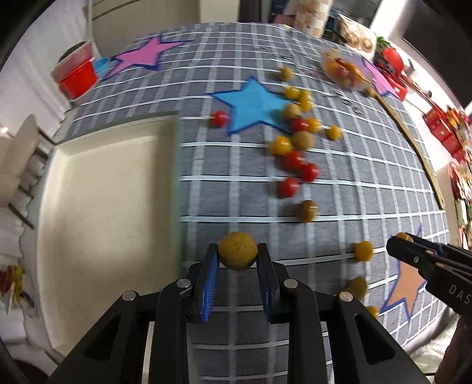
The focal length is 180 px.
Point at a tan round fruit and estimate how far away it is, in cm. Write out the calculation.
Pixel: (236, 248)
Edge pixels: (218, 253), (257, 248)
Size in pixels = √((257 − 218)² + (253 − 248)²) = 39 px
Actual size ≈ 2.5 cm
Depth = focal length × actual size ÷ size in pixels = 180 × 2.5 ÷ 39 = 11.5 cm
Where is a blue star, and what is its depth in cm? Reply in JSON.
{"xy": [253, 104], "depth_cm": 22.7}
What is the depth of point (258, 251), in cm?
11.2
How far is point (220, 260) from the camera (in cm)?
11.5
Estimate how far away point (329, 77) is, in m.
0.26
